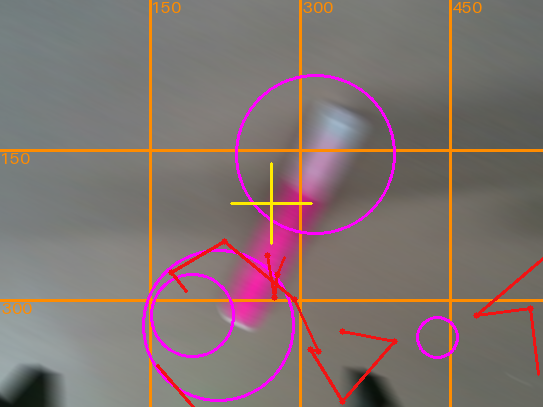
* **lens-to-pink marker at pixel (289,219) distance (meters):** 0.220
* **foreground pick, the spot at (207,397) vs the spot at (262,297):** spot at (262,297)
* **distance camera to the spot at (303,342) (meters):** 0.285
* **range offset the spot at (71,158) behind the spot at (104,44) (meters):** 0.036
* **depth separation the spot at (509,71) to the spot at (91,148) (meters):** 0.043
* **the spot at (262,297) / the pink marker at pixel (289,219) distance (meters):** 0.055
